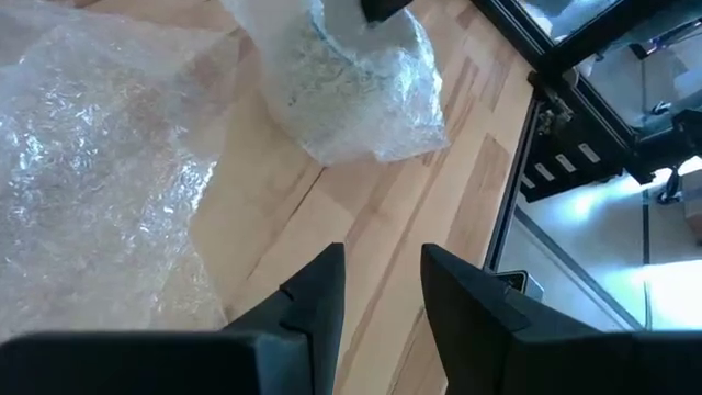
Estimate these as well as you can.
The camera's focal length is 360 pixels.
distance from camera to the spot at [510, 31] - 539 mm
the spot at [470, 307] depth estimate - 72 mm
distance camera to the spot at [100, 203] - 209 mm
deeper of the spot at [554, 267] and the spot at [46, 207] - The spot at [554, 267]
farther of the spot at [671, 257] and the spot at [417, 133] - The spot at [671, 257]
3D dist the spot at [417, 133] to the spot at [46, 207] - 231 mm
